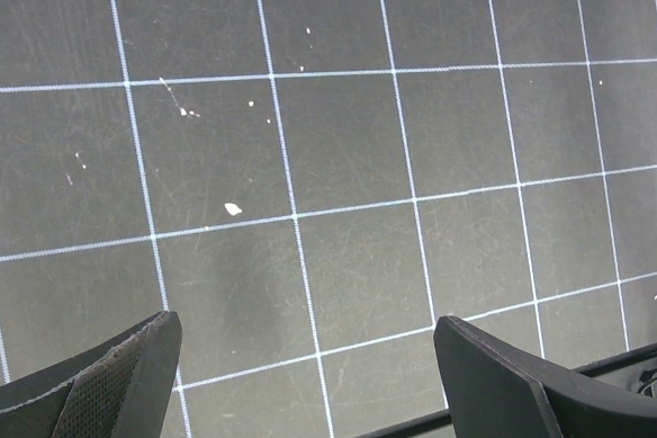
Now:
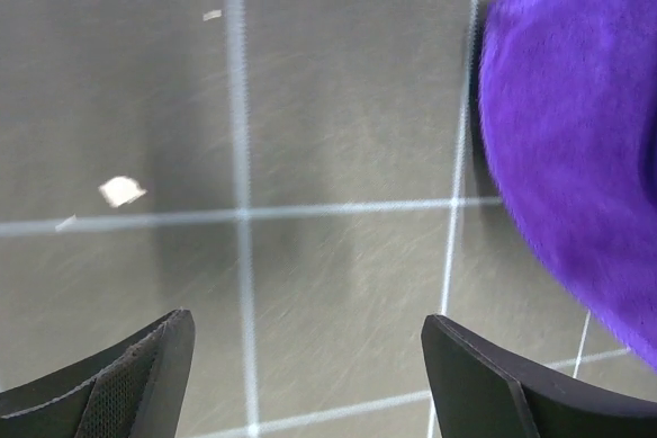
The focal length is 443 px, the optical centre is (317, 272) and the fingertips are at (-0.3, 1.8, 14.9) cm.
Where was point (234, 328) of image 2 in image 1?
[298, 286]
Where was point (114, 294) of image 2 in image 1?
[230, 267]
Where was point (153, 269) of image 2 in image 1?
[250, 252]
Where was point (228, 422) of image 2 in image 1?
[301, 351]
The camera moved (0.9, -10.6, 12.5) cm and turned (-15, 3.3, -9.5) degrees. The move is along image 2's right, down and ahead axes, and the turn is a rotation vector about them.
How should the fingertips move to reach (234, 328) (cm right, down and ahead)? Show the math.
Same point in image 1: (298, 286)
Lens distortion: small
Corrected for the turn = (298, 286) rotated by (15, -3.3, 9.5) degrees = (279, 163)
Parallax in y = 163 - 328 = -165 px
Pixels from centre = 163 - 272 = -109 px
Depth = (focal length * move down - pixels from centre * move ahead) / parallax = (443 * (-10.6) - (-109) * 12.5) / (-165) = (-4695.8 - (-1362.5)) / (-165) = -3333.3 / (-165) = 20.2 cm
Right of the camera = (x - centre x) * depth / focal length = (234 - 317) * 20.2 / 443 = -3.8 cm
Down from the camera = (y - centre y) * depth / focal length = (328 - 272) * 20.2 / 443 = 2.6 cm
From the fingertips = (right, down, depth) - fingertips = (-3.8, 2.6, 20.2) - (-0.3, 1.8, 14.9) = (-3.5, 0.8, 5.3) cm
Is that point where the fingertips would close? no
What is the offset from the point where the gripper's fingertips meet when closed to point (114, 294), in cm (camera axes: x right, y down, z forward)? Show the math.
Same point in image 1: (230, 267)
Lens distortion: small
Corrected for the turn = (230, 267) rotated by (15, -3.3, 9.5) degrees = (211, 130)
Parallax in y = 130 - 294 = -164 px
Pixels from centre = 130 - 272 = -142 px
Depth = (focal length * move down - pixels from centre * move ahead) / parallax = (443 * (-10.6) - (-142) * 12.5) / (-164) = (-4695.8 - (-1775)) / (-164) = -2920.8 / (-164) = 17.8 cm
Right of the camera = (x - centre x) * depth / focal length = (114 - 317) * 17.8 / 443 = -8.2 cm
Down from the camera = (y - centre y) * depth / focal length = (294 - 272) * 17.8 / 443 = 0.9 cm
From the fingertips = (right, down, depth) - fingertips = (-8.2, 0.9, 17.8) - (-0.3, 1.8, 14.9) = (-7.9, -0.9, 2.9) cm
Is that point where the fingertips would close? no
